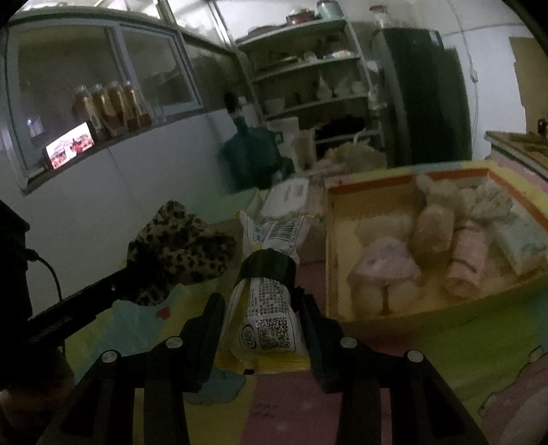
**Does pixel (327, 289) appear closer to the camera than pixel (232, 125) in this picture? Write 1 for yes and 0 for no.**
1

**Quick one: depth of pixel (282, 422)? (in inches) Roughly is fine.**
About 4 inches

**Please tell me the depth of pixel (432, 114) as seen from the camera. (in inches) Roughly is fine.**
About 52 inches

**Measured from the camera, is pixel (186, 71) farther than pixel (226, 59)? Write 1 for yes and 0 for no.**
0

